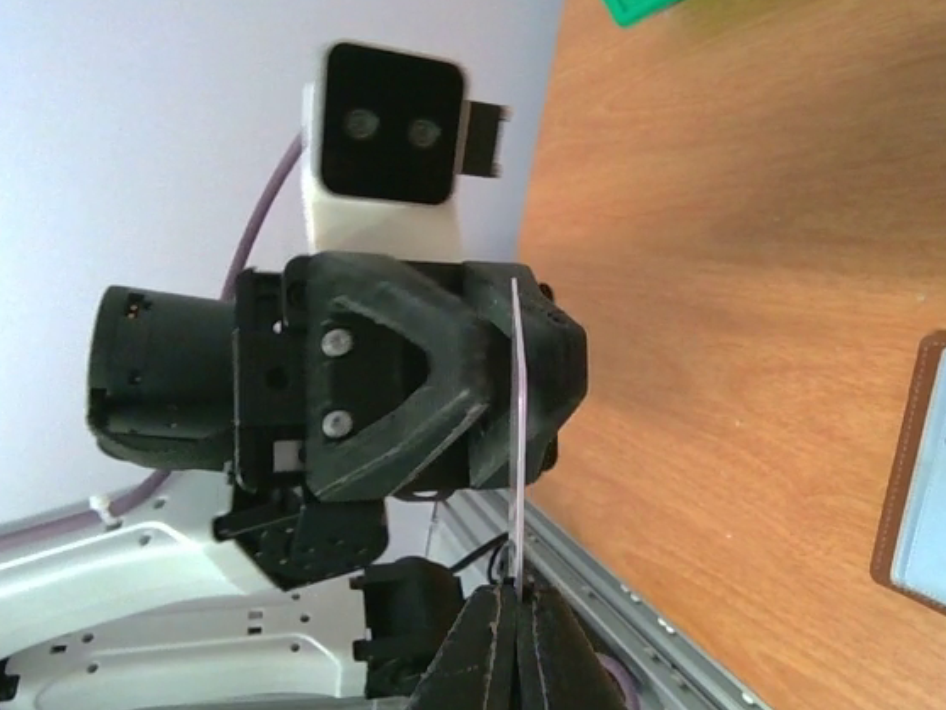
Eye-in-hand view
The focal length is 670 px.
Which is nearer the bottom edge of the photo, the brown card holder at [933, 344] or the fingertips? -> the fingertips
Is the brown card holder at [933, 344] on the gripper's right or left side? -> right
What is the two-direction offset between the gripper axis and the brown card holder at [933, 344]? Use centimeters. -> right: 16.6; down: 2.9
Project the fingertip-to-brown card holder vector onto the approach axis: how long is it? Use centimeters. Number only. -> 17.5
